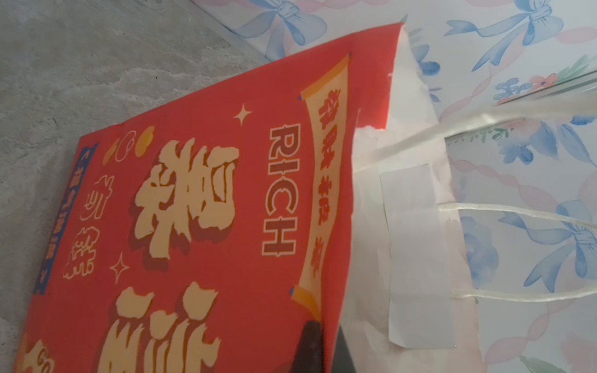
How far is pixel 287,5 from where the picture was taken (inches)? 17.2
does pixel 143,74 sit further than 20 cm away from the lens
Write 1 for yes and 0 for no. 1
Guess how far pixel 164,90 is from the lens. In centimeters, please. 35.0
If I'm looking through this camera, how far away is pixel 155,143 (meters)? 0.191
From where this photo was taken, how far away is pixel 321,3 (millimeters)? 434
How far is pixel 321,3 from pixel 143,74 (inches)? 10.4
